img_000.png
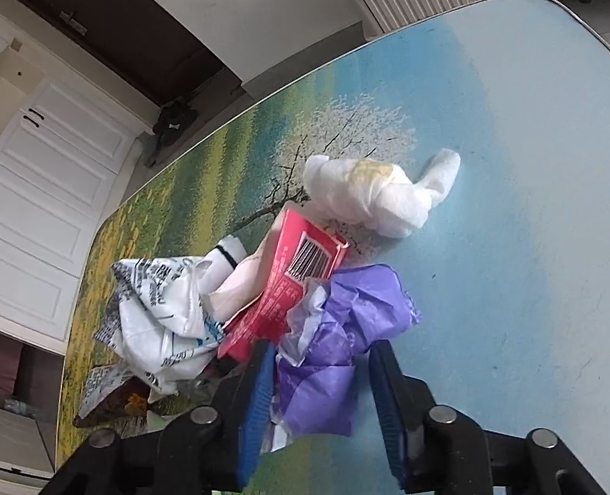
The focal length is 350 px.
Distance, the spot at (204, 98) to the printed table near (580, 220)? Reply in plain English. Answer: The 3D distance between the spot at (204, 98) and the printed table near (580, 220) comes to 80.5 inches.
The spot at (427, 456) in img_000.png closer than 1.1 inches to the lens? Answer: no
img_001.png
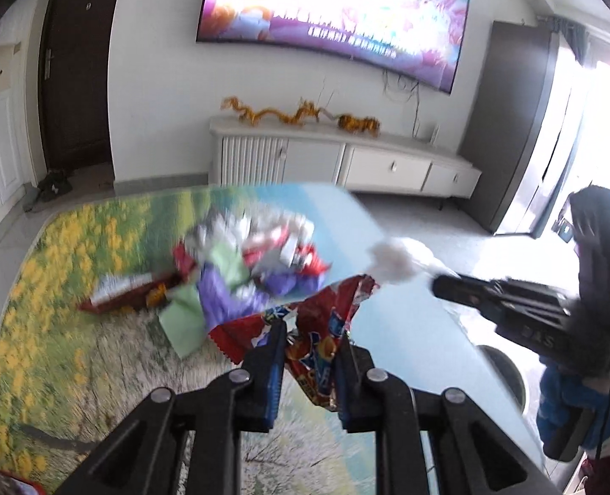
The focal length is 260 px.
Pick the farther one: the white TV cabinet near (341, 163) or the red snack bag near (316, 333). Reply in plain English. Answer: Seen from the camera, of the white TV cabinet near (341, 163) and the red snack bag near (316, 333) the further one is the white TV cabinet.
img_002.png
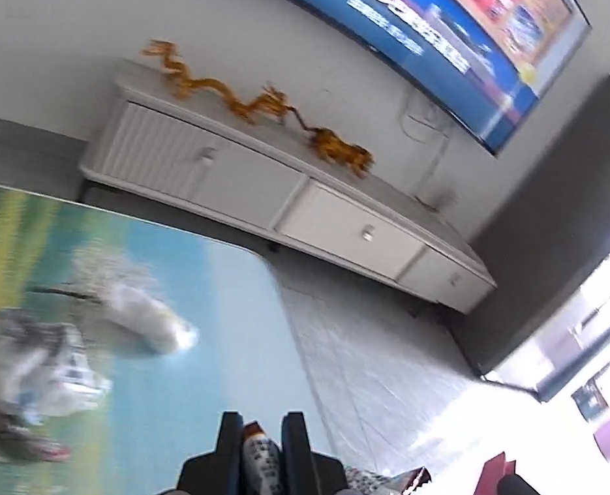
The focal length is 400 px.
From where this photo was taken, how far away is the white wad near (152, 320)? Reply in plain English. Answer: The z-distance from the camera to the white wad near (152, 320) is 10.6 inches.
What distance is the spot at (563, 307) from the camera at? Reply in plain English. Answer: The range from the camera to the spot at (563, 307) is 62.0 inches.
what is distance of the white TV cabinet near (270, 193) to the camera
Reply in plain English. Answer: The range from the camera to the white TV cabinet near (270, 193) is 48.4 inches.
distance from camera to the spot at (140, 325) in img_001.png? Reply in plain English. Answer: The range from the camera to the spot at (140, 325) in img_001.png is 8.2 inches.
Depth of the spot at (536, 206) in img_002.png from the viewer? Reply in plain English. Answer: The distance from the camera to the spot at (536, 206) in img_002.png is 71.3 inches.
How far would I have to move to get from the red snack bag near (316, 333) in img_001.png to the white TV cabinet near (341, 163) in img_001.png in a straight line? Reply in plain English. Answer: The straight-line distance between the red snack bag near (316, 333) in img_001.png and the white TV cabinet near (341, 163) in img_001.png is 49.4 inches.
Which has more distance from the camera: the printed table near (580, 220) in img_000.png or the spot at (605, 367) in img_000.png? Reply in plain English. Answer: Comparing how far the spot at (605, 367) in img_000.png and the printed table near (580, 220) in img_000.png are from the camera, the farther is the printed table near (580, 220) in img_000.png.
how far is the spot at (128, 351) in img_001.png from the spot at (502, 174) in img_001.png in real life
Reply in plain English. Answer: Measured in 3D, the distance from the spot at (502, 174) in img_001.png to the spot at (128, 351) in img_001.png is 82.6 inches.
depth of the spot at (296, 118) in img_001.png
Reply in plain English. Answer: In camera coordinates, the spot at (296, 118) in img_001.png has a depth of 47.4 inches.
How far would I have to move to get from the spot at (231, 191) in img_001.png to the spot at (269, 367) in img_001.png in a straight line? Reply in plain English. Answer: Straight-line distance, the spot at (231, 191) in img_001.png to the spot at (269, 367) in img_001.png: 15.4 inches.
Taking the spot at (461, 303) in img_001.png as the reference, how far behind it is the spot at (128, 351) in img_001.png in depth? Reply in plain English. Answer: From the camera, the spot at (128, 351) in img_001.png is more distant than the spot at (461, 303) in img_001.png by 1.0 inches.
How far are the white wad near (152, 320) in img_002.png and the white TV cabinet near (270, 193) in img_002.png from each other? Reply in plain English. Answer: The straight-line distance between the white wad near (152, 320) in img_002.png and the white TV cabinet near (270, 193) in img_002.png is 38.8 inches.
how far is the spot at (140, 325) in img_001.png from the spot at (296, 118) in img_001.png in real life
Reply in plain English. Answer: The direct distance between the spot at (296, 118) in img_001.png and the spot at (140, 325) in img_001.png works out to 48.7 inches.
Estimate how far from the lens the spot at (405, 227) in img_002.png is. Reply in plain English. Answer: From the lens, the spot at (405, 227) in img_002.png is about 58.1 inches away.
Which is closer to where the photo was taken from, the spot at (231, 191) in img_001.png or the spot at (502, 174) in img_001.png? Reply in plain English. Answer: In the comparison between the spot at (231, 191) in img_001.png and the spot at (502, 174) in img_001.png, the closer to the camera is the spot at (231, 191) in img_001.png.
